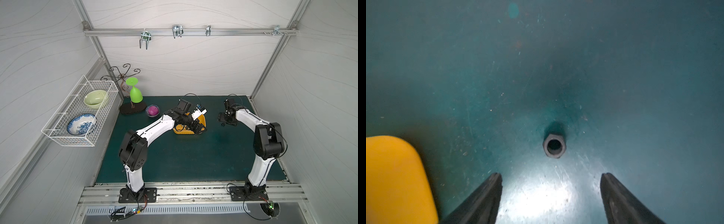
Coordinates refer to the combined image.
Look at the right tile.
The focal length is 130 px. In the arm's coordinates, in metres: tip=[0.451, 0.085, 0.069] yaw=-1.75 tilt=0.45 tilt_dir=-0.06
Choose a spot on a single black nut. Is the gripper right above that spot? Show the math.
Single black nut: at (554, 145)
Spot straight below the gripper: (549, 159)
Error right in the image ≈ 0.005 m
Error up in the image ≈ 0.012 m
Image right, in the arm's axes = (cos(yaw), sin(yaw)) = (cos(-1.75), sin(-1.75)) = (-0.178, -0.984)
Image up, in the arm's axes = (-sin(yaw), cos(yaw)) = (0.984, -0.178)
Move = error right × image right + error up × image up = 0.005 × (-0.178, -0.984) + 0.012 × (0.984, -0.178) = (0.011, -0.007) m
Goal = tip + move = (0.451, 0.085) + (0.011, -0.007) = (0.462, 0.078) m
Distance to move = √(0.011² + (-0.007)²) = 0.013 m
Lined up (within 0.02 m)? 0.013 < 0.02, so yes
